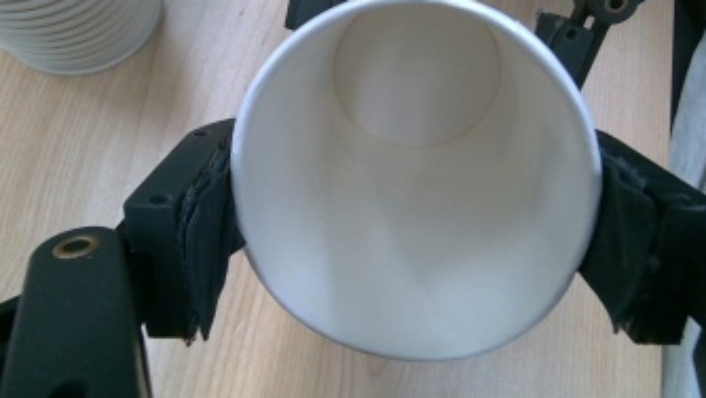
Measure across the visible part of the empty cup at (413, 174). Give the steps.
True span: about 6.4 cm
Endpoints: (233, 174), (599, 174)
Apparent span = 599 - 233 = 366 px
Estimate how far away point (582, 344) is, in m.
0.198
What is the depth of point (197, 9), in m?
0.214
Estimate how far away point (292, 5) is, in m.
0.120
